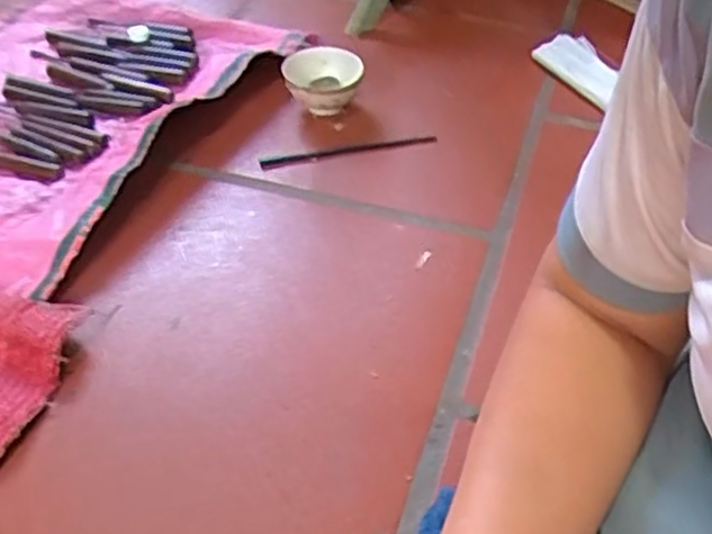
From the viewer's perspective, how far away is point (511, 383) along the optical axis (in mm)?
335

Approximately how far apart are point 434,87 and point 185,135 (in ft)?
1.16

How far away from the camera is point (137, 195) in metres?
0.84

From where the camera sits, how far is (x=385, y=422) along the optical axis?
0.66m

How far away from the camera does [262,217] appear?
2.826 feet

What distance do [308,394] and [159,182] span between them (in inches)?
13.36

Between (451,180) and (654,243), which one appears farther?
(451,180)

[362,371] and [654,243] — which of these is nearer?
[654,243]

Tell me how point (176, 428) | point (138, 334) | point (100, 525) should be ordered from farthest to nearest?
point (138, 334) > point (176, 428) > point (100, 525)

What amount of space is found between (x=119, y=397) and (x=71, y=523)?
0.408 feet

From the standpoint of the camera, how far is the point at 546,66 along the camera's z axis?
105.8cm

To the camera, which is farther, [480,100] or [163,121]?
[480,100]

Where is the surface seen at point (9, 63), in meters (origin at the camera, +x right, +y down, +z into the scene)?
(-0.476, -0.279, 1.054)

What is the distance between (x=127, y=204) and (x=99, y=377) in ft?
0.70

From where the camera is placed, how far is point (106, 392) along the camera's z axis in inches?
26.97

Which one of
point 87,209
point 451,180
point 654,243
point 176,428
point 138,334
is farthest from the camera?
point 451,180

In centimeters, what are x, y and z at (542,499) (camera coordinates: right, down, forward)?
(7.8, 9.8, 29.7)

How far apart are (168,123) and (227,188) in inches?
3.93

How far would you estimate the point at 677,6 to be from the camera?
0.784 ft

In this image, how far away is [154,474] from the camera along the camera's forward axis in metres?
0.62

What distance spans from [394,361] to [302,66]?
467 mm

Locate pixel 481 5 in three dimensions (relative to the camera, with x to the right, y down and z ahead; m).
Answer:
(0.211, -0.436, 1.228)

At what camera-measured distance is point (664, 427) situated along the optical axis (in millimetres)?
333
